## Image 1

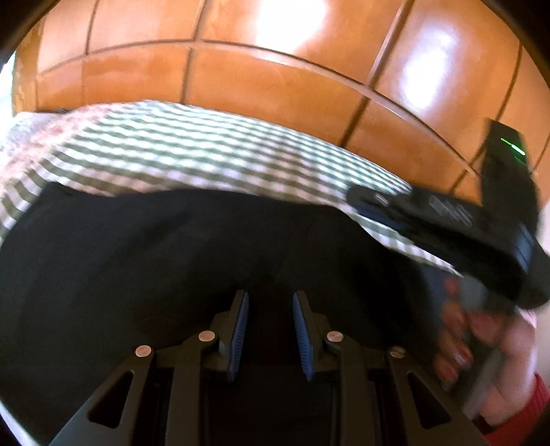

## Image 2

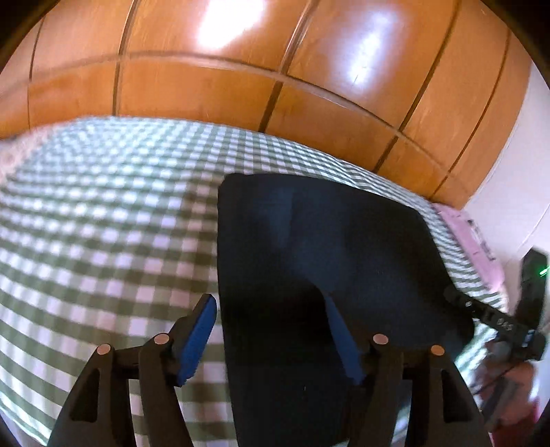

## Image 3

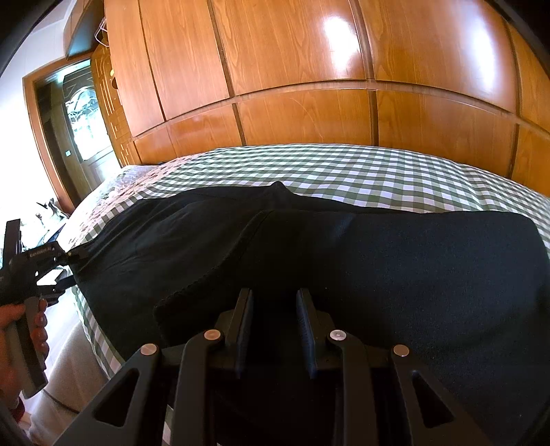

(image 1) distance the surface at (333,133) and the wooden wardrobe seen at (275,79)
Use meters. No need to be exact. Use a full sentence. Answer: Measured point to point, the surface at (333,133) and the wooden wardrobe seen at (275,79) are 0.18 m apart.
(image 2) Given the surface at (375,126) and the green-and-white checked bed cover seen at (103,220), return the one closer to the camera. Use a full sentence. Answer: Of the surface at (375,126) and the green-and-white checked bed cover seen at (103,220), the camera is closer to the green-and-white checked bed cover seen at (103,220).
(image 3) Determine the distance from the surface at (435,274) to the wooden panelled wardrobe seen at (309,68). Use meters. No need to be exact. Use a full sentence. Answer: The segment joining the surface at (435,274) and the wooden panelled wardrobe seen at (309,68) has a length of 0.50 m.
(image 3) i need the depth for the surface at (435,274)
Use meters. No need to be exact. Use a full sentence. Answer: The picture puts the surface at (435,274) at a depth of 0.11 m.
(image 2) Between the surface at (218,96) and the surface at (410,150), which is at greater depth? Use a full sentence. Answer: Of the surface at (218,96) and the surface at (410,150), the one sitting further away is the surface at (410,150).
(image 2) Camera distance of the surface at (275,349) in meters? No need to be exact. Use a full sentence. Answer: In camera coordinates, the surface at (275,349) has a depth of 0.13 m.
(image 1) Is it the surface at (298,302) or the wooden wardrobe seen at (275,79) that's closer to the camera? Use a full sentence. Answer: The surface at (298,302) and the wooden wardrobe seen at (275,79) differ in depth, and the closer of them is the surface at (298,302).
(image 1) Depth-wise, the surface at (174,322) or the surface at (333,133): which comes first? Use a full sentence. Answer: Measured from the camera, the closer of the surface at (174,322) and the surface at (333,133) is the surface at (174,322).
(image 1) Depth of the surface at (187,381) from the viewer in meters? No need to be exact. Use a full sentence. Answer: The camera depth at the surface at (187,381) is 0.05 m.
